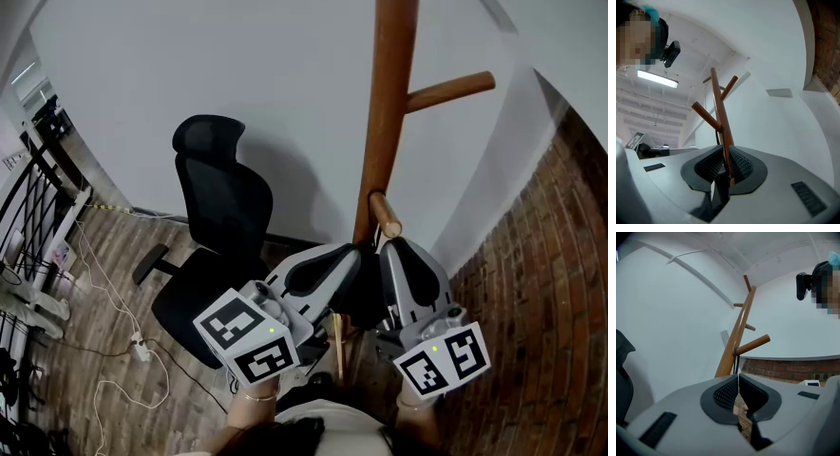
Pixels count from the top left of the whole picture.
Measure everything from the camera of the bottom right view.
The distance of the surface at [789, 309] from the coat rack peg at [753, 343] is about 721 mm.
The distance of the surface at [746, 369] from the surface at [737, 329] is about 653 mm.
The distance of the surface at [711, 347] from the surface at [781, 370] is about 711 mm.
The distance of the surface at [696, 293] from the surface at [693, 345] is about 603 mm.
